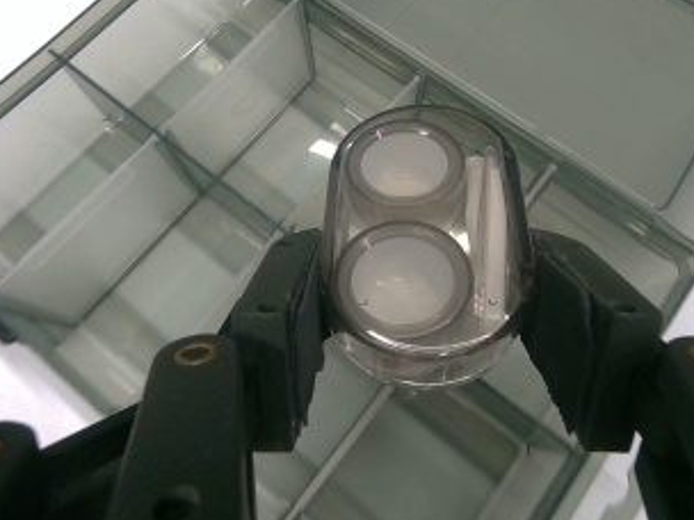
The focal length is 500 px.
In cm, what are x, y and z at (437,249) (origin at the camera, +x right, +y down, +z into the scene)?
(1.5, -0.2, 8.3)

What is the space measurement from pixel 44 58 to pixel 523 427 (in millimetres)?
192

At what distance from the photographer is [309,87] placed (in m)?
0.20

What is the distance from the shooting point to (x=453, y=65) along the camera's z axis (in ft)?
0.64

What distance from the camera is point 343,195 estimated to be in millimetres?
90

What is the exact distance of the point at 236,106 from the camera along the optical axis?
168 millimetres

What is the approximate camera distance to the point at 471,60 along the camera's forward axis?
19.6 centimetres

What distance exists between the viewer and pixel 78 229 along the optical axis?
146mm

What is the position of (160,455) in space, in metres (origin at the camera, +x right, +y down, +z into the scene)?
(-0.019, 0.020, 0.053)

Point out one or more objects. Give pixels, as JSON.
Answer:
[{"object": "clear oval plastic case", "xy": [428, 247]}]

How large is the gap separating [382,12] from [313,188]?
0.08 meters

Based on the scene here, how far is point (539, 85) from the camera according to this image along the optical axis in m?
0.19

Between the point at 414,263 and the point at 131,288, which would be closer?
the point at 414,263

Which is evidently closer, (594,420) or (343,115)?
(594,420)

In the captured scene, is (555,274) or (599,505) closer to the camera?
(555,274)

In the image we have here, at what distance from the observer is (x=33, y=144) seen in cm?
17.5

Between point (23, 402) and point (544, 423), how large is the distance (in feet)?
0.56

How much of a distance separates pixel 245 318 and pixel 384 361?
26mm
